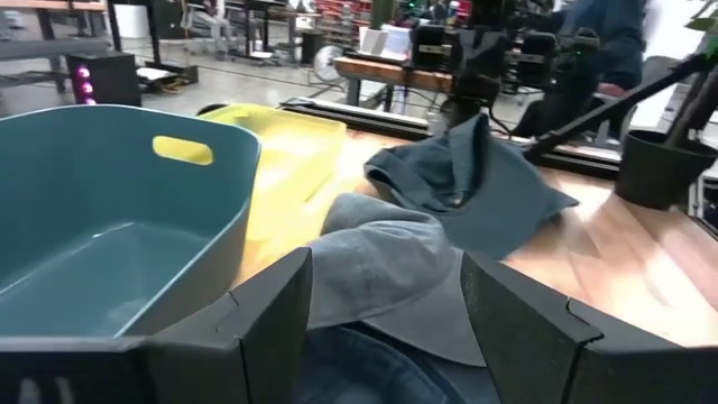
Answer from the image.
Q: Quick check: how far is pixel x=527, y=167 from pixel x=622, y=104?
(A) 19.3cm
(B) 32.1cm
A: B
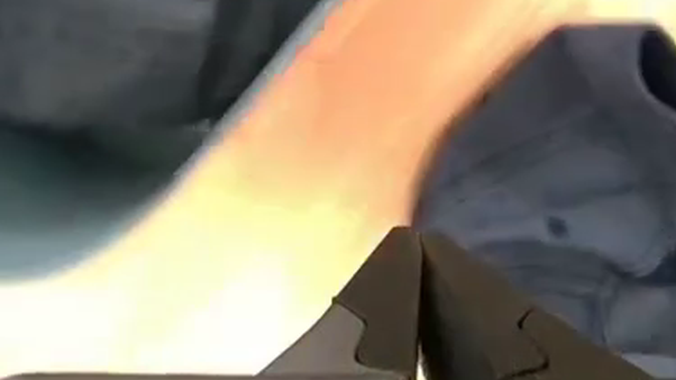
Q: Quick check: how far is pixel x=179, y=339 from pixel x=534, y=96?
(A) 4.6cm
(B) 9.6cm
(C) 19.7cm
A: C
